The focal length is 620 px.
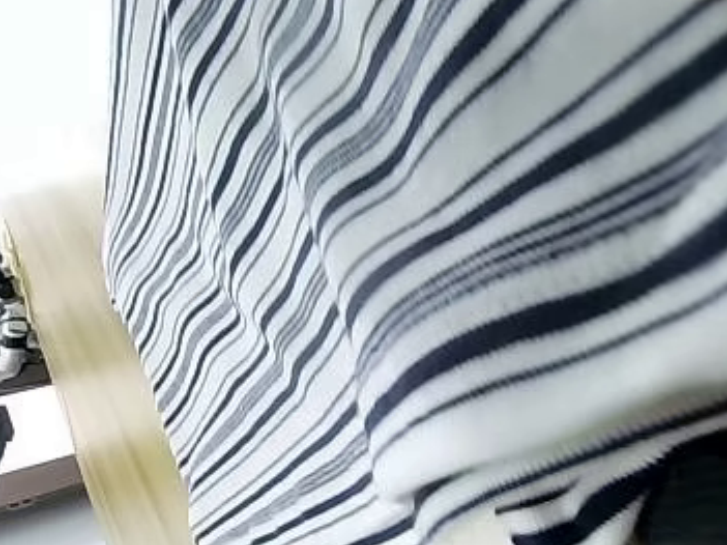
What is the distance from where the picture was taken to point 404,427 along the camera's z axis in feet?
0.294

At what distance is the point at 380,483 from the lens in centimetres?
9.3

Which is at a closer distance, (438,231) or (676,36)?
(676,36)

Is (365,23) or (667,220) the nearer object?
(667,220)

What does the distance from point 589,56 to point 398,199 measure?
0.034 metres

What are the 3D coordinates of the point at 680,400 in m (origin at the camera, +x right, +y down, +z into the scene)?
(0.035, 0.014, 0.071)

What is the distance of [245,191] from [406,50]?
9.0cm

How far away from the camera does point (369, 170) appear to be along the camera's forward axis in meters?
0.111

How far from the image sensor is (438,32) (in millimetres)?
96

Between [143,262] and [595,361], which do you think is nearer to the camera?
[595,361]

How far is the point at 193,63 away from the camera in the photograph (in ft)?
0.621

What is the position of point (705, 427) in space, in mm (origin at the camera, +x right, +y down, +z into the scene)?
(38, 18, 71)

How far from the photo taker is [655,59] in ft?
0.239

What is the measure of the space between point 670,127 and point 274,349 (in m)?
0.134

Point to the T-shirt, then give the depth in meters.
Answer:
(487, 237), 0.089 meters

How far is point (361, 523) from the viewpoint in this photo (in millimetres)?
154

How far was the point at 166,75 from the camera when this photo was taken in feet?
0.735

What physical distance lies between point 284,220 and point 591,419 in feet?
0.354
